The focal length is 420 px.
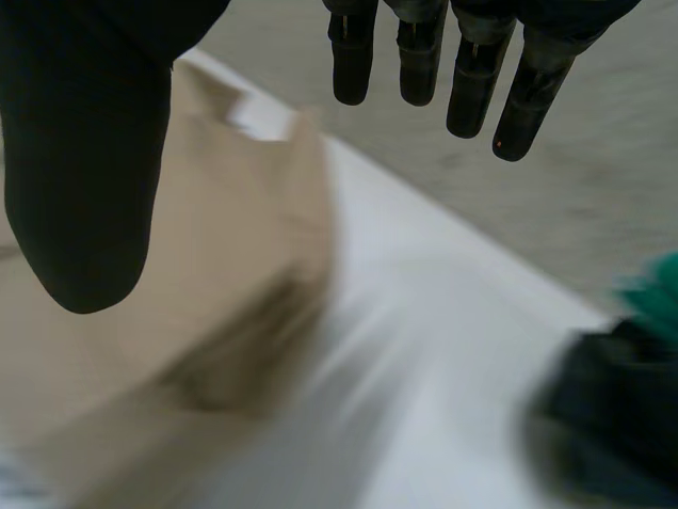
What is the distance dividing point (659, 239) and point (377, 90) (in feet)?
1.519

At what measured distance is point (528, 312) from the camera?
543mm

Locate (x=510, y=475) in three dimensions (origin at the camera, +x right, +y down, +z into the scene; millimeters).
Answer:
(110, 142, 270)

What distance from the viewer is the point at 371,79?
682 millimetres

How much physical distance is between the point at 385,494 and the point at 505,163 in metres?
0.541

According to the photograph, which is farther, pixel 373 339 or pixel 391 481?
pixel 373 339

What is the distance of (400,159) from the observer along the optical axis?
696mm

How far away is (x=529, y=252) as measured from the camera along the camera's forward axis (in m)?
0.648

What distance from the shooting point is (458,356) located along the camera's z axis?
359mm

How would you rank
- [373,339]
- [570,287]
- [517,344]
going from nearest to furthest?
[373,339] → [517,344] → [570,287]

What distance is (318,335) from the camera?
0.291m

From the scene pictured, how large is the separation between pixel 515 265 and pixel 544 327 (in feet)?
0.514

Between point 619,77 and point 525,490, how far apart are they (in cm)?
53.7

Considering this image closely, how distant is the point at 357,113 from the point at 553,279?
411 mm

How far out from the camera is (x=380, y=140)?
70.2 cm

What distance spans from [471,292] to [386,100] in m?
0.358

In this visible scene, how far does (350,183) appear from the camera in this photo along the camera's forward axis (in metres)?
0.613

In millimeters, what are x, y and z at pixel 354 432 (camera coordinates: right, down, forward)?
(9, 102, 241)

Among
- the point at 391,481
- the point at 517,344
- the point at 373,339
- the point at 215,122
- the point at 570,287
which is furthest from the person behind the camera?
the point at 570,287

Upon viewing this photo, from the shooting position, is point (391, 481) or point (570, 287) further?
point (570, 287)

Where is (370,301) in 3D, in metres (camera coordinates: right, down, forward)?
(0.027, 0.040, 0.362)

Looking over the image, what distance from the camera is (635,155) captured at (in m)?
0.561
